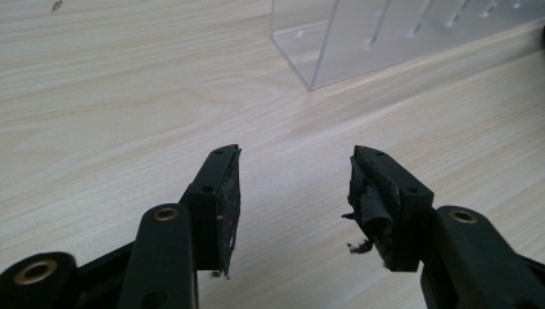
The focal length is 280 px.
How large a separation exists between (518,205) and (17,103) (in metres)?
0.318

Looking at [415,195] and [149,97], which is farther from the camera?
[149,97]

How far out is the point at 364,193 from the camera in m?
0.092

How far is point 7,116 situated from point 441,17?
0.294 m

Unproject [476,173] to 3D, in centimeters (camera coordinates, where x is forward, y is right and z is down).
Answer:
(18.0, 13.2, 1.2)

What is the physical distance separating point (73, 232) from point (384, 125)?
0.195 metres

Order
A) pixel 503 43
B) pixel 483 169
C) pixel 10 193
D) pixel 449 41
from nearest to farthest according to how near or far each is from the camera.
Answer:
pixel 10 193 → pixel 483 169 → pixel 449 41 → pixel 503 43

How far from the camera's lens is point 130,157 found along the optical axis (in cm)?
16.2

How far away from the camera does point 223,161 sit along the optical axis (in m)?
0.092

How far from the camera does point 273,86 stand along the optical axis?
7.97 inches

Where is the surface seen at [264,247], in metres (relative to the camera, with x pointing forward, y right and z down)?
(0.143, -0.004, 0.048)

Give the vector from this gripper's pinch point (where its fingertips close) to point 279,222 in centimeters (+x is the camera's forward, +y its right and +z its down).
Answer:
(3.7, -0.6, 2.9)

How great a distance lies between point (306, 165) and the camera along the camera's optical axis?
0.171 metres

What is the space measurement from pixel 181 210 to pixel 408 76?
21.4 cm

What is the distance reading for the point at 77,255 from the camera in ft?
0.436

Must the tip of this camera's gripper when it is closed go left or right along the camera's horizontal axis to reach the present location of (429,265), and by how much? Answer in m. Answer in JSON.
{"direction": "right", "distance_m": 0.030}

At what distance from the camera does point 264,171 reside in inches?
6.52

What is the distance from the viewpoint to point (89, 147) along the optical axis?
0.535 ft

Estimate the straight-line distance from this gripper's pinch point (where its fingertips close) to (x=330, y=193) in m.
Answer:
0.057

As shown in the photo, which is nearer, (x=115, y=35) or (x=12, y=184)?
(x=12, y=184)

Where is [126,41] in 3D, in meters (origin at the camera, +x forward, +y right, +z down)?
(0.213, -0.112, -0.087)

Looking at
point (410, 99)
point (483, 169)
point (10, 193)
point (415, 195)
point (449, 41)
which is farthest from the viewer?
point (449, 41)

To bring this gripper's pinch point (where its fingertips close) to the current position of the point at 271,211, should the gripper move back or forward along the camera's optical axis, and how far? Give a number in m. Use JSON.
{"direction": "forward", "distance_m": 0.040}

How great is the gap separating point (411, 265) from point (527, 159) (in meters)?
0.179

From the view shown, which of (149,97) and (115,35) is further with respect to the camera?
(115,35)

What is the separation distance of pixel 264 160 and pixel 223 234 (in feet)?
0.311

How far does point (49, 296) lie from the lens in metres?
0.050
